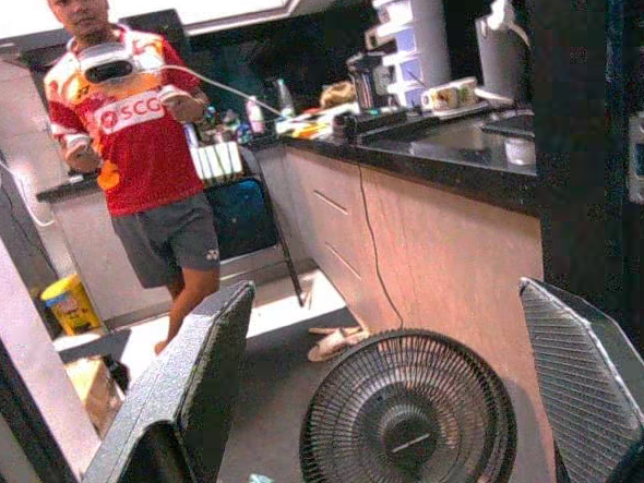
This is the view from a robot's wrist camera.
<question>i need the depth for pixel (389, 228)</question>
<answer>102.3 centimeters</answer>
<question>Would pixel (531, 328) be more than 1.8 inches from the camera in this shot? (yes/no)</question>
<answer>yes</answer>
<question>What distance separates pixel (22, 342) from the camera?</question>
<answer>100.1 centimeters</answer>
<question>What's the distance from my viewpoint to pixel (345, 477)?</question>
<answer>63.9 centimeters</answer>
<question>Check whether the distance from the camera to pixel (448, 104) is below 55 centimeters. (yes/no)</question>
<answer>no</answer>
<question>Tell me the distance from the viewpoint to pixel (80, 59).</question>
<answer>114.0 centimeters</answer>
